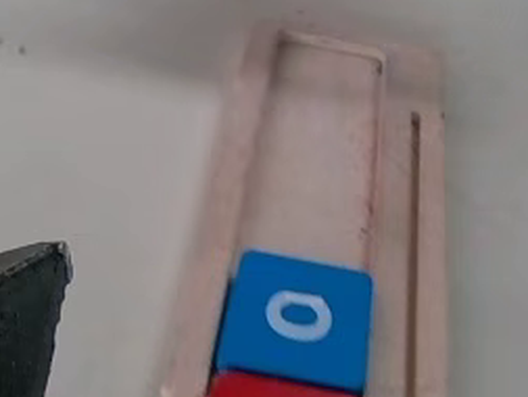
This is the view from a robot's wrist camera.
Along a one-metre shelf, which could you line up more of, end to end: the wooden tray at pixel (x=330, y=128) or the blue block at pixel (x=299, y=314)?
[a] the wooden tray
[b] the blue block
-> b
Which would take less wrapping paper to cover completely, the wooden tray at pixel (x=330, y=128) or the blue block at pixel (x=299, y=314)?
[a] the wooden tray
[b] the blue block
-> b
